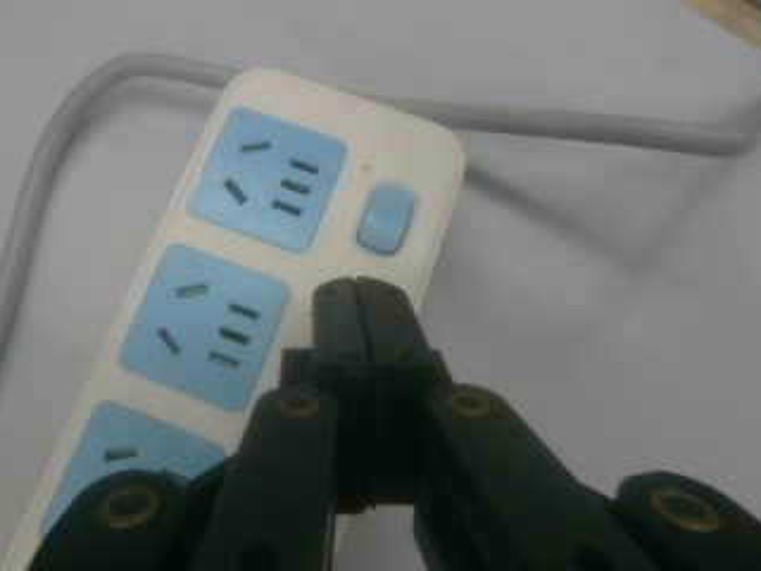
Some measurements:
<question>Tell me how long the small blue switch is, end to end. Round it.</question>
<answer>2 cm</answer>
<question>What depth does the camera see the small blue switch at?
a) 7 cm
b) 13 cm</question>
<answer>b</answer>
<question>Am I right that the small blue switch is wider than 3 cm?
a) Yes
b) No</question>
<answer>b</answer>
